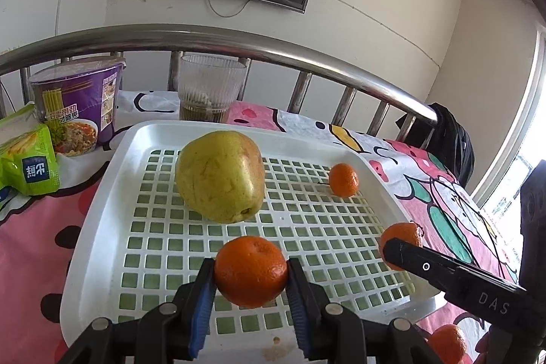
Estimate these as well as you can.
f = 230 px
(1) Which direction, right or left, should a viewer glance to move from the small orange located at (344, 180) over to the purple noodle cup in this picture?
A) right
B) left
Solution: B)
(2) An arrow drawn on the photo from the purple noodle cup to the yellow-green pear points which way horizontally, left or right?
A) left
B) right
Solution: B)
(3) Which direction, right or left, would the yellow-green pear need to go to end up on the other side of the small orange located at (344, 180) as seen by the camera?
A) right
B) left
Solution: A)
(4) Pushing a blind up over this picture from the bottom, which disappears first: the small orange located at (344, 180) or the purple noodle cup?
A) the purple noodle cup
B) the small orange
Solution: B)
